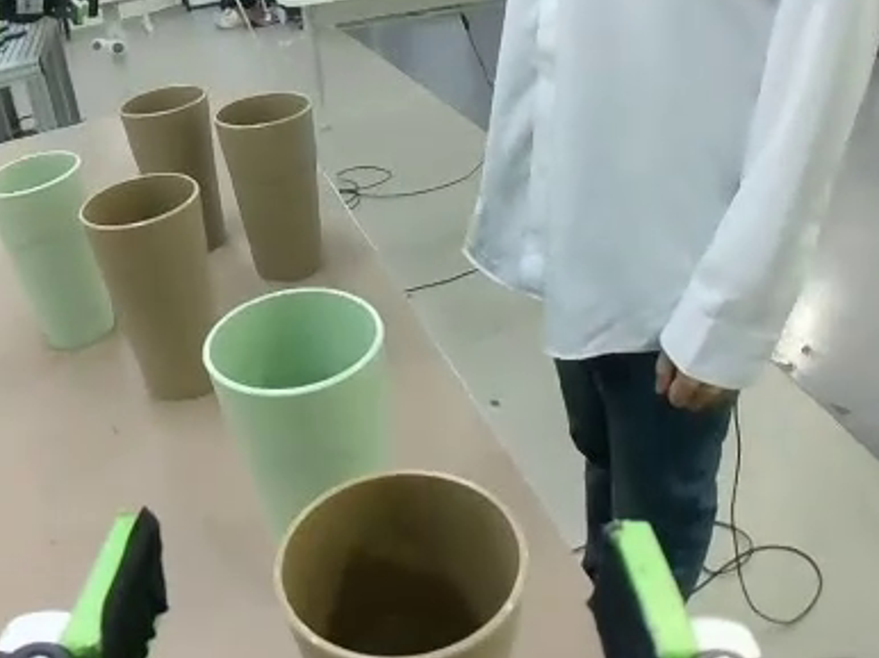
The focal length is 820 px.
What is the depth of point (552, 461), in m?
1.728
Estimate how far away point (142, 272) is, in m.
0.552
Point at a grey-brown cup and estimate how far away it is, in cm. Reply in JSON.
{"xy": [178, 306], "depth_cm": 57.6}
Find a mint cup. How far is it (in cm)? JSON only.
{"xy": [294, 360], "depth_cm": 44.3}
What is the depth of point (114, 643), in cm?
9.9
